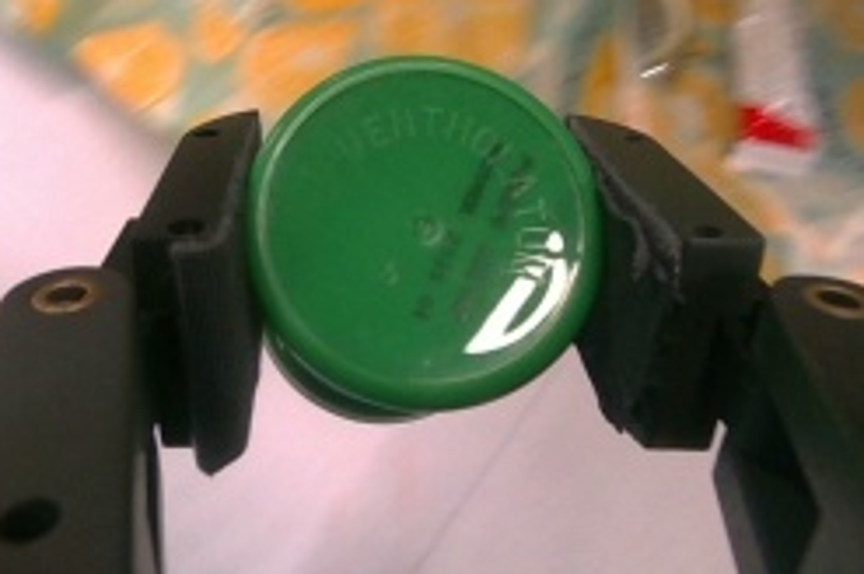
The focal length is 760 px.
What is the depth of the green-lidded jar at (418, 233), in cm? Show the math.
Real size ~ 3.7 cm
Edge pixels: (253, 261), (598, 204)
Size in pixels = sqrt((598 - 253)**2 + (261 - 204)**2) = 350 px
Depth = focal length * real size / size in pixels = 760 * 3.7 / 350 = 8.0 cm
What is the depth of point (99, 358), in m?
0.063
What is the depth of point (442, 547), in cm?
24.3
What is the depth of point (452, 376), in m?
0.076
